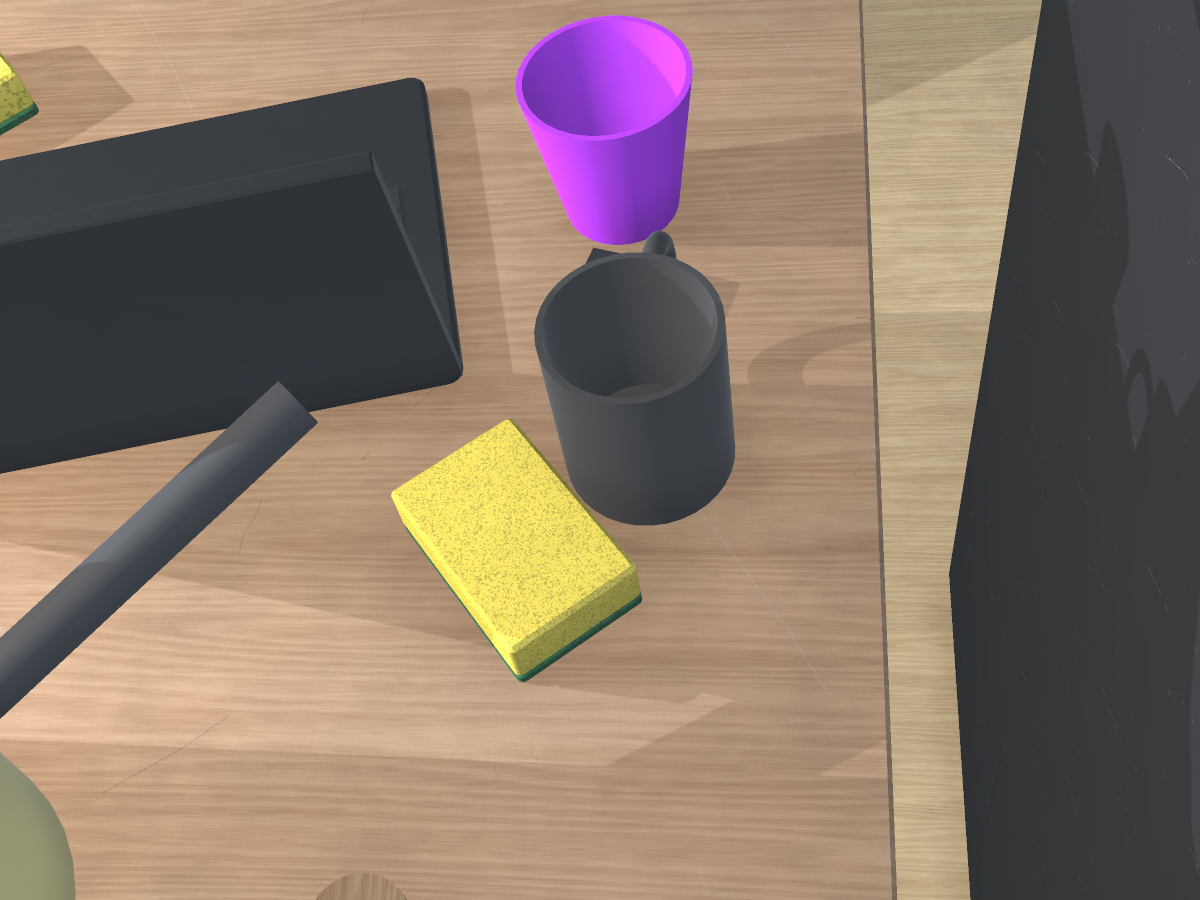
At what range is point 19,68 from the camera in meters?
0.86

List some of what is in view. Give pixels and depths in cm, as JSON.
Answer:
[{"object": "cup", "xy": [610, 98], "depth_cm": 73.2}, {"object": "sponge", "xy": [518, 549], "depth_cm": 60.7}]

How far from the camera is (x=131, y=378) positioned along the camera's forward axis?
63.1 cm

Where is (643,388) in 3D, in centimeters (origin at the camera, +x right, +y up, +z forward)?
(2.0, 2.8, 67.8)

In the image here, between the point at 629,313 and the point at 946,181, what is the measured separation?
4.505ft

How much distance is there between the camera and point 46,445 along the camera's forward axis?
678mm

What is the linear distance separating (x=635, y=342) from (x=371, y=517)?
0.14 m

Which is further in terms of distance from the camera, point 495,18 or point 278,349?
point 495,18

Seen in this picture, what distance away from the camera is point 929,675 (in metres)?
1.54

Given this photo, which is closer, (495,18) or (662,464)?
(662,464)

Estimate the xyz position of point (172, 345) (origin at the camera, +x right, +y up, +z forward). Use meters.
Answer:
(-0.177, 0.043, 0.609)

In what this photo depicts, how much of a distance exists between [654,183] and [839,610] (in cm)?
22.4

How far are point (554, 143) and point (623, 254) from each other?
0.09 metres

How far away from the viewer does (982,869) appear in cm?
130.7

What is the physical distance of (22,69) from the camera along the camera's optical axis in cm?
86.3

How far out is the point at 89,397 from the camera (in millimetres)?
640

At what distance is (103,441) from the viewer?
686 mm

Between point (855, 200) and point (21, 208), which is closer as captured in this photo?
point (855, 200)
